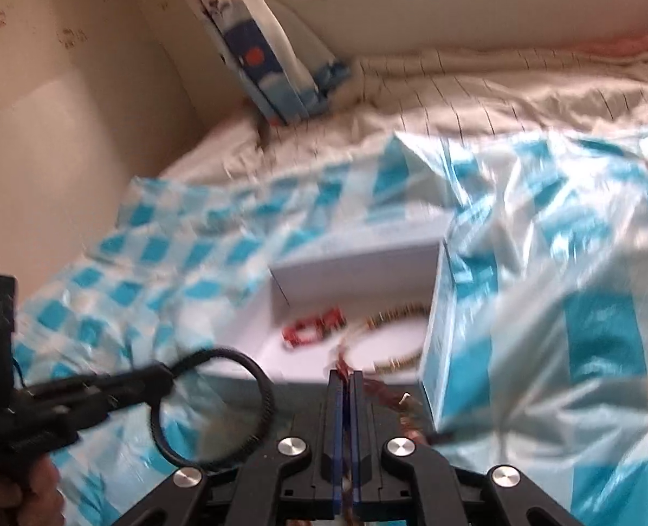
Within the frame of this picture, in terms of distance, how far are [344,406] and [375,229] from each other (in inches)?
13.08

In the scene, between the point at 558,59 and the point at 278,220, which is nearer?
the point at 278,220

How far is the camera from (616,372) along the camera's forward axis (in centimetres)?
12.6

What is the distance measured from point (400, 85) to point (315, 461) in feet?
3.13

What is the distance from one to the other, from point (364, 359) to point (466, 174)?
0.30 metres

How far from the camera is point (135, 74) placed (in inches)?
38.03

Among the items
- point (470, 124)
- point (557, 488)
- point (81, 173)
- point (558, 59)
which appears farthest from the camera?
point (81, 173)

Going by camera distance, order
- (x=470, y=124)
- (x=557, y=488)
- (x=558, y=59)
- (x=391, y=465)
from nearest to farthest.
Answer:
(x=391, y=465), (x=557, y=488), (x=470, y=124), (x=558, y=59)

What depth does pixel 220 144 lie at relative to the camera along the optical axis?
0.83 metres

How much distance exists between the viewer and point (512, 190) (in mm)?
314

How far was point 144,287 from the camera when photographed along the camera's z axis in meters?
0.55

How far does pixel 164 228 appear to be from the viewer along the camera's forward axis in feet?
2.08

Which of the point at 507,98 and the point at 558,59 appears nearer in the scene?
the point at 507,98

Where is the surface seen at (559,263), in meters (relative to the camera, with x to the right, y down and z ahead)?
(0.173, -0.005, 0.201)

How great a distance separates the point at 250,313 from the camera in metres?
0.31

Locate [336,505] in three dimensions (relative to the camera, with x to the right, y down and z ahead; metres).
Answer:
(0.002, 0.054, 0.061)

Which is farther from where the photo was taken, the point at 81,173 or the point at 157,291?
the point at 81,173

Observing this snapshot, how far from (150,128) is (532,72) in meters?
1.21

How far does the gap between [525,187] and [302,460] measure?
35.6cm

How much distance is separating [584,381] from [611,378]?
0.060 feet

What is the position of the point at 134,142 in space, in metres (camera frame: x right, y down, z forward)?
(-0.660, -0.436, 0.975)

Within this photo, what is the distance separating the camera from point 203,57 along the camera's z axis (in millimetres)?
1066

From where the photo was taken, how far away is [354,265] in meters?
0.30
